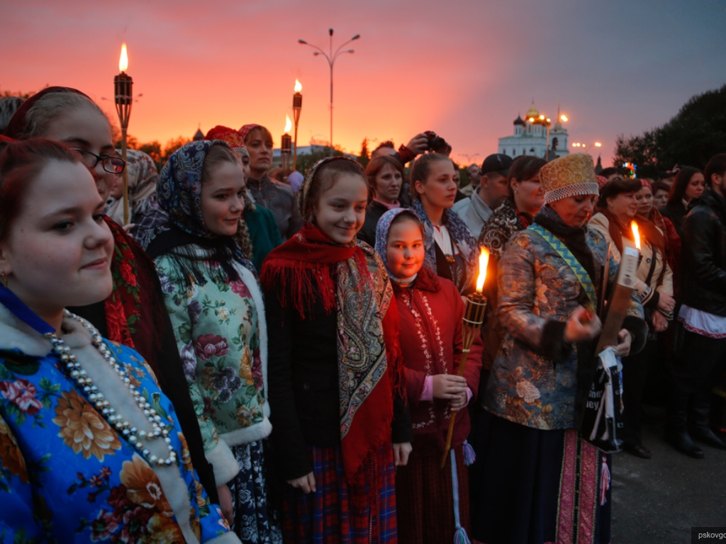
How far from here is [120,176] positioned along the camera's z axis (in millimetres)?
3928

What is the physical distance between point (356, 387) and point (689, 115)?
1519 inches

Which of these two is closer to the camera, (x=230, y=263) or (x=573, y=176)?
(x=230, y=263)

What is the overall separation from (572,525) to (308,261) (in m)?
2.31

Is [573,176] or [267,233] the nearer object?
[573,176]

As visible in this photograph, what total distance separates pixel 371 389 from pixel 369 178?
2368 millimetres

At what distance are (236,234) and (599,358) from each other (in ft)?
7.42

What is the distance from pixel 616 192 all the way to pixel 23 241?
15.9 ft

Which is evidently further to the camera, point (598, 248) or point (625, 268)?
point (598, 248)

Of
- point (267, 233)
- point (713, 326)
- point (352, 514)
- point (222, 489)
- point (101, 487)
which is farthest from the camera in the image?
point (713, 326)

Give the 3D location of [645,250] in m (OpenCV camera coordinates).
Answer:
(2.75, -0.21, 4.99)

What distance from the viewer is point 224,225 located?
2.20 m

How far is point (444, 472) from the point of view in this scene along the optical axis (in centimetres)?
294

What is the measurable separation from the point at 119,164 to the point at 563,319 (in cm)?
249

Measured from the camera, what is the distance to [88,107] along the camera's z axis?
160 centimetres

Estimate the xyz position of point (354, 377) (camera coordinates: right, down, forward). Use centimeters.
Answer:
(-4, 51, 242)

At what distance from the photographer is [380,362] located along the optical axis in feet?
8.09

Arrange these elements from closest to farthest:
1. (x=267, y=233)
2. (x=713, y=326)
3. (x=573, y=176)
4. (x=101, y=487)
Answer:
1. (x=101, y=487)
2. (x=573, y=176)
3. (x=267, y=233)
4. (x=713, y=326)

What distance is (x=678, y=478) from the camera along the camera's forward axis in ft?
15.3

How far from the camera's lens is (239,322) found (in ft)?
6.99

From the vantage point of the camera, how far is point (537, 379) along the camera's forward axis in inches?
119

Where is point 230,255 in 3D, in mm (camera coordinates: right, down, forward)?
(-613, -77, 2309)

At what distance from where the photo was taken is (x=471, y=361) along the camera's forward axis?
3.08 metres
